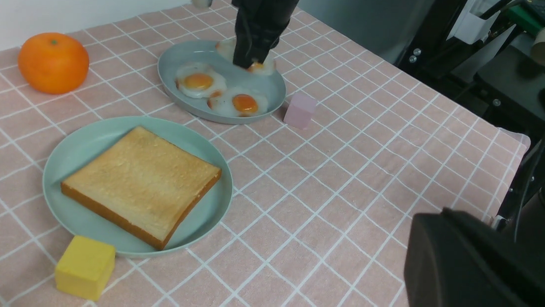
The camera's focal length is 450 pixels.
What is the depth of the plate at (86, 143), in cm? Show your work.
Physical span ≈ 19.5 cm
Edges: (56, 146), (219, 222)
Span in the image = √((219 - 56)² + (222 - 146)²) = 180 px
Distance from the camera = focal length × physical span / span in the image = 450 × 19.5 / 180 = 48.8 cm
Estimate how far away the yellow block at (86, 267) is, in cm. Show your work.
Physical span ≈ 4.5 cm
Edges: (60, 259), (110, 276)
Span in the image = √((110 - 60)² + (276 - 259)²) = 53 px
Distance from the camera = focal length × physical span / span in the image = 450 × 4.5 / 53 = 38.2 cm
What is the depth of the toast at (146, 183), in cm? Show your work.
Physical span ≈ 11.6 cm
Edges: (98, 155), (190, 210)
Span in the image = √((190 - 98)² + (210 - 155)²) = 107 px
Distance from the camera = focal length × physical span / span in the image = 450 × 11.6 / 107 = 48.8 cm
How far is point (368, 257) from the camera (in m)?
0.526
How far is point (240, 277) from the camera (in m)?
0.470
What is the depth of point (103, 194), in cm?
44.4
